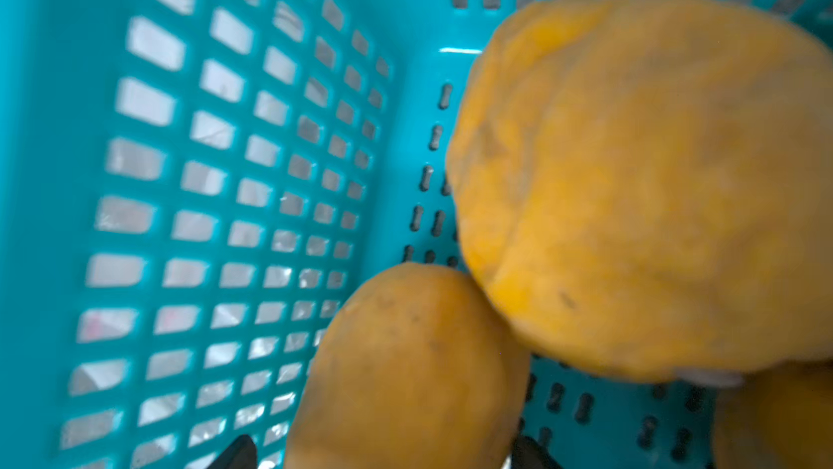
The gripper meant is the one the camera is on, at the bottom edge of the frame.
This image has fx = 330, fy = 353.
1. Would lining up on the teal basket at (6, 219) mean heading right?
No.
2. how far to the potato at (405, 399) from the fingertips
26 millimetres.
